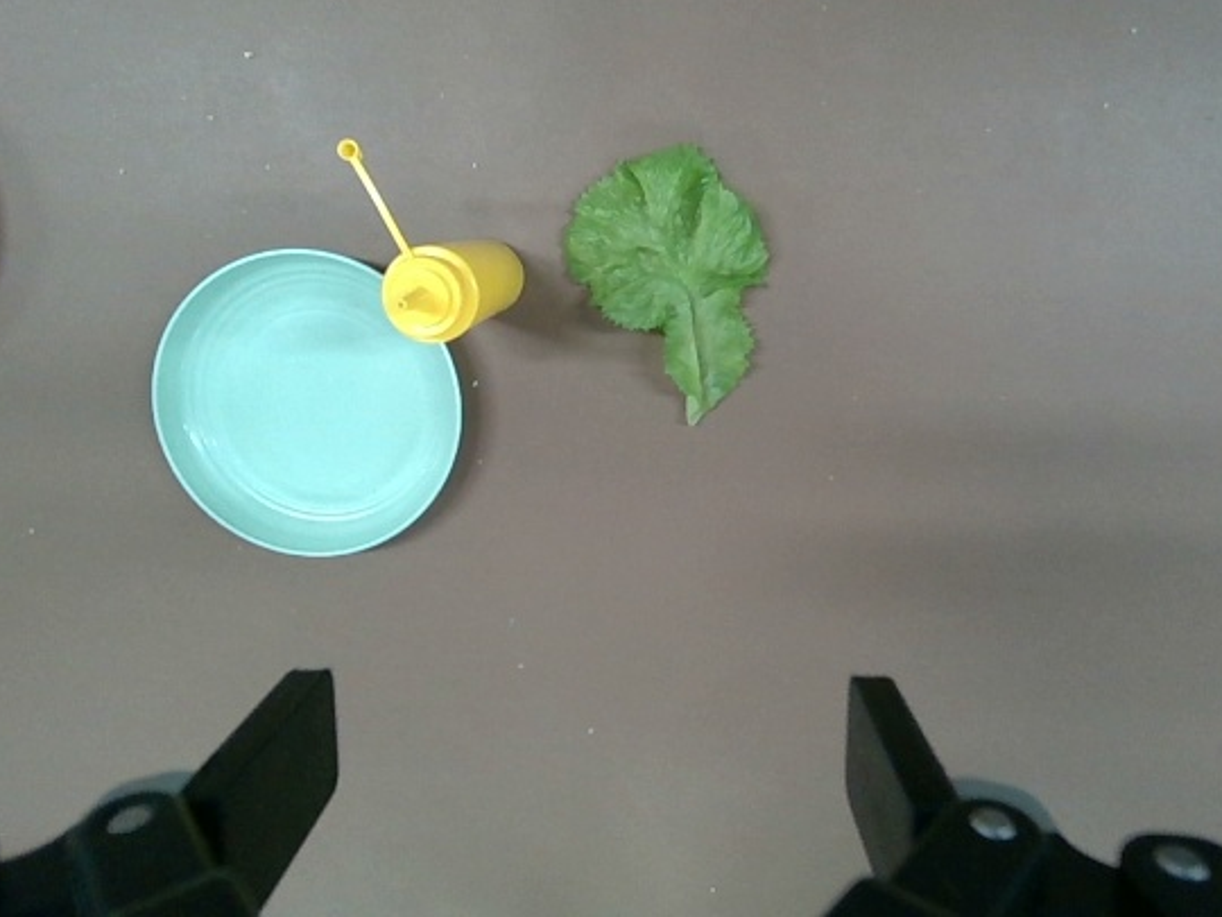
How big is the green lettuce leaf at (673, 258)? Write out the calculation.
Actual size ~ 14.2 cm
Opposite edges: (608, 175), (750, 354)
Size in the image = sqrt((750 - 608)**2 + (354 - 175)**2) = 228 px
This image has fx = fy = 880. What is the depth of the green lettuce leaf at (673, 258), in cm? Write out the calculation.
Distance = focal length * actual size / size in the image = 880 * 14.2 / 228 = 54.8 cm
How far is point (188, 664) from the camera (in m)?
0.611
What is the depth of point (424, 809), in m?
0.624
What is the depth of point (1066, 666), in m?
0.593
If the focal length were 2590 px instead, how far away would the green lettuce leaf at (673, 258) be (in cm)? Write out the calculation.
Distance = focal length * actual size / size in the image = 2590 * 14.2 / 228 = 161.3 cm
